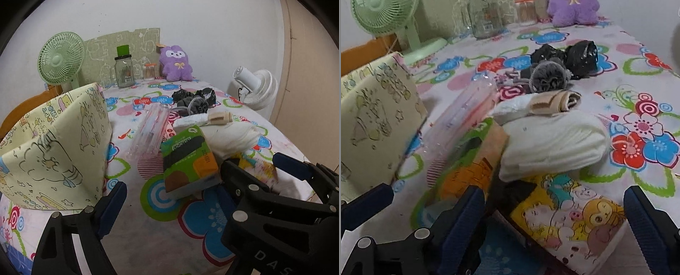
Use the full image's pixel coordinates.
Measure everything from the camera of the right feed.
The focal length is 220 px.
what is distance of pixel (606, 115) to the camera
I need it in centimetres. 20.3 centimetres.
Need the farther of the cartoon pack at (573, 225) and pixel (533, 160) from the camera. Pixel (533, 160).
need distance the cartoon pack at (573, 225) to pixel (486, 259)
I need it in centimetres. 6.4 centimetres.
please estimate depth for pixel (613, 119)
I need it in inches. 7.7 inches.
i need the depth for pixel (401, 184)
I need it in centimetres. 20.1 centimetres.
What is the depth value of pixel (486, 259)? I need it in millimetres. 128 millimetres.
